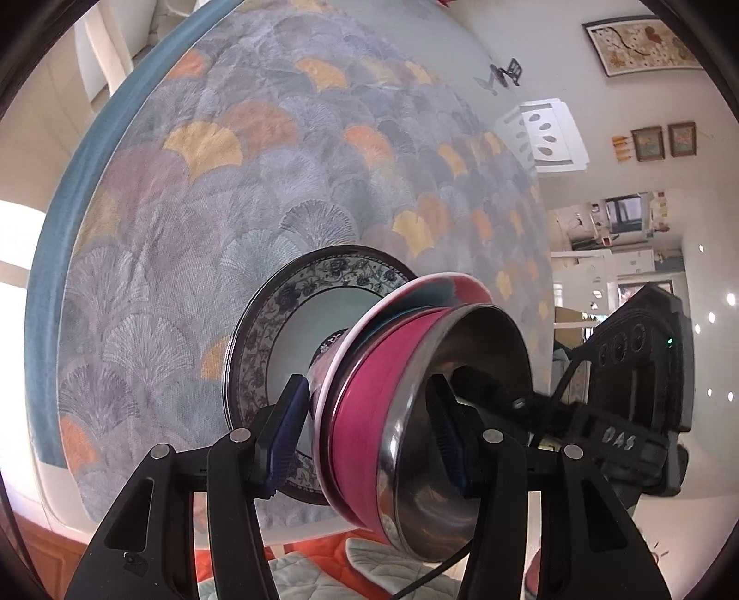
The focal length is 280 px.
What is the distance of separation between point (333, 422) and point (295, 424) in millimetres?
14

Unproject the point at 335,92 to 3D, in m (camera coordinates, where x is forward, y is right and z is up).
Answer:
(0.207, -0.029, 0.202)

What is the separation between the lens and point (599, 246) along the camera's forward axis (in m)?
3.578

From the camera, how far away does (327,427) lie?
98mm

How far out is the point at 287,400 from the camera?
9.7 cm

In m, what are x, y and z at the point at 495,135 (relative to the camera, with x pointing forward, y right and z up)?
(0.430, 0.248, 0.331)

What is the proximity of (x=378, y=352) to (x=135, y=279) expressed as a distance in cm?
13.8

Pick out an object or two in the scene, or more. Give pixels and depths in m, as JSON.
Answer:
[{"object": "patterned plate", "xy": [273, 333], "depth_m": 0.149}]

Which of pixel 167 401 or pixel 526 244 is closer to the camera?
pixel 167 401

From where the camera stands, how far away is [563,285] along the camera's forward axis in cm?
114.2

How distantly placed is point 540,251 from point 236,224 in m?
0.568

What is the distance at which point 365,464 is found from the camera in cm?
7.9

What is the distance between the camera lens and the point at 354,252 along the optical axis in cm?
18.3

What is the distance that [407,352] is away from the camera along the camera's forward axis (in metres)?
0.092

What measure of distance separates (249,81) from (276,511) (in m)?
0.325

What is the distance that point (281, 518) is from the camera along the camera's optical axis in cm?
15.7

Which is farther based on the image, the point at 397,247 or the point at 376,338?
the point at 397,247

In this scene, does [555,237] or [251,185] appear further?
[555,237]
